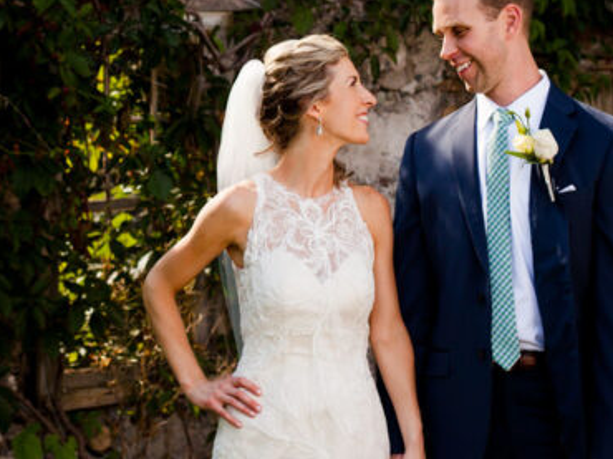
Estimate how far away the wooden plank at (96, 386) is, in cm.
515.2
